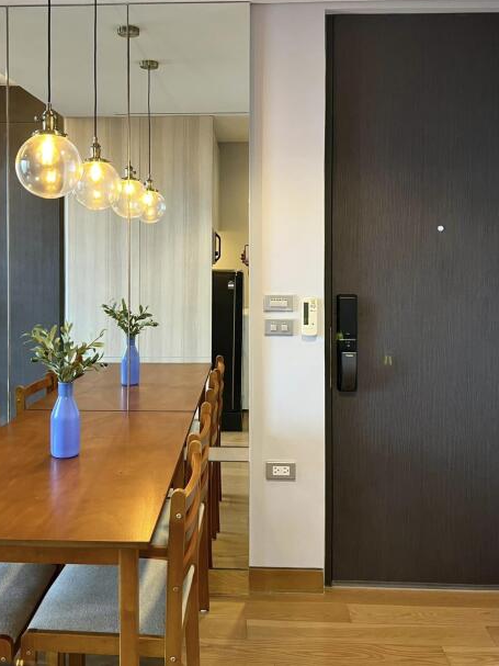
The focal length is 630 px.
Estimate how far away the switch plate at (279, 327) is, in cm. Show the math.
Edge pixels: (264, 327), (294, 327)
Actual size ≈ 13.1 cm
Size in the image = 294 − 264 = 30 px
Distance from the camera = focal length × actual size / size in the image = 630 × 13.1 / 30 = 275.1 cm
